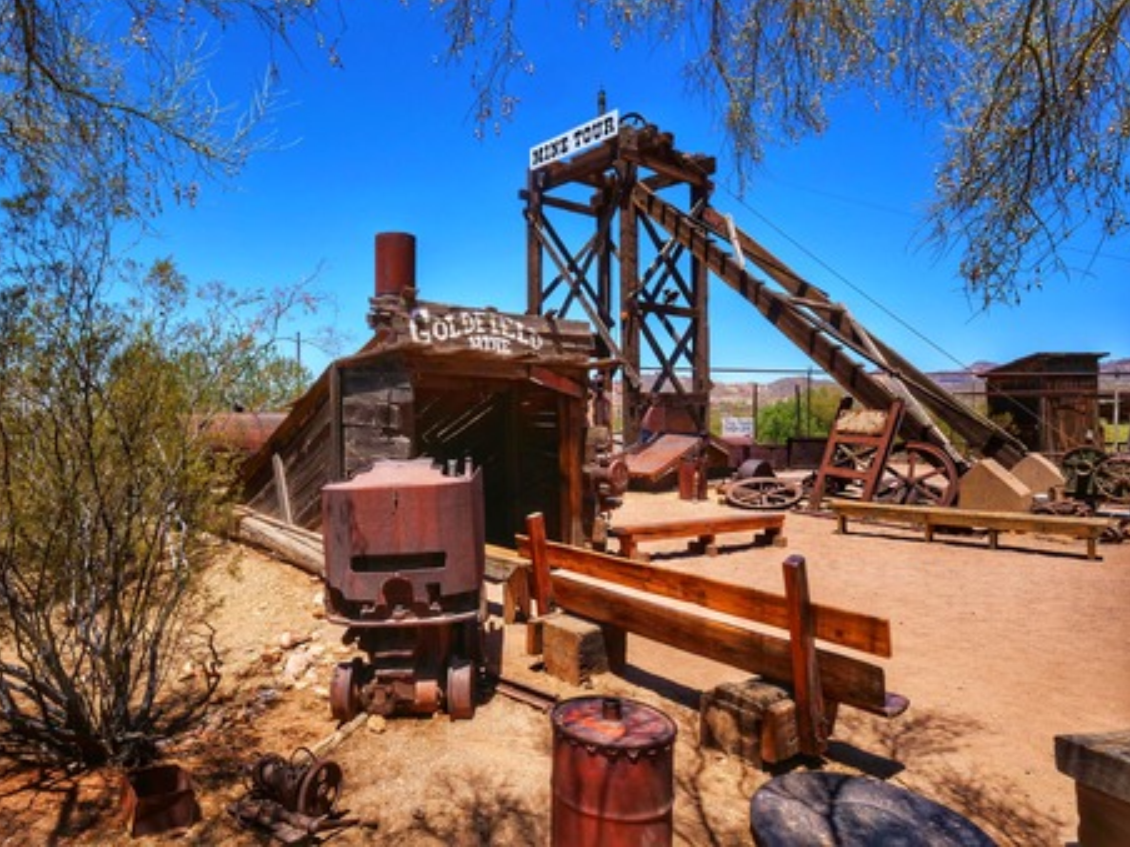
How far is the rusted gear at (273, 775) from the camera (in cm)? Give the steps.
Endpoints: (272, 754), (272, 801)
True size ≈ 24.3 cm
Size in the image = 801 - 754 = 47 px
Focal length ≈ 720 px
Depth = focal length · true size / size in the image = 720 · 24.3 / 47 = 372.3 cm
